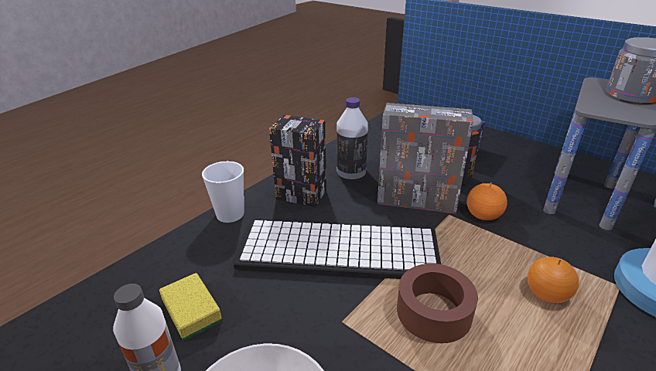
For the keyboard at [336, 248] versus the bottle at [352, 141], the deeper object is the bottle.
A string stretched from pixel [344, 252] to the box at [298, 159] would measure 0.213 m.
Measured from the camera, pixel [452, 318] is 0.598 m away.
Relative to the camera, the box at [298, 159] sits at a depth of 0.855 m.
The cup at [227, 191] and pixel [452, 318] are 0.461 m apart.
